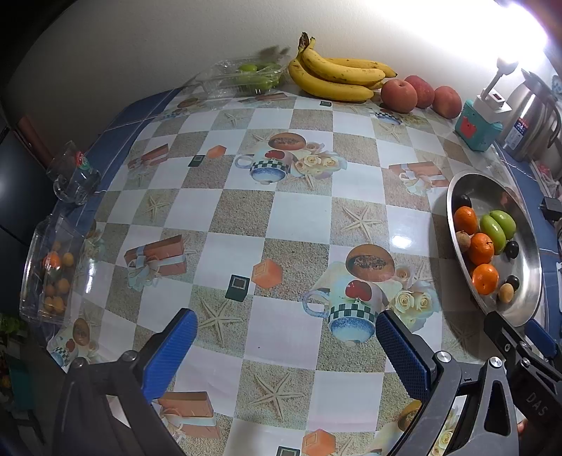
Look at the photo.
Work out how far pixel 454,253 is from the camera's viewpoint. Use a full sentence.
The estimated depth of pixel 454,253 from the camera is 20.2 cm.
Work out how far pixel 344,352 is from the camera's viewpoint. Use a full sentence.
The estimated depth of pixel 344,352 from the camera is 17.4 cm.
Work out how far pixel 235,181 is from the camera's viewpoint. Use a full sentence.
The estimated depth of pixel 235,181 from the camera is 26.0 cm.
Work out how far pixel 266,167 is from the camera's viewpoint. Use a full sentence.
The estimated depth of pixel 266,167 from the camera is 26.4 cm.
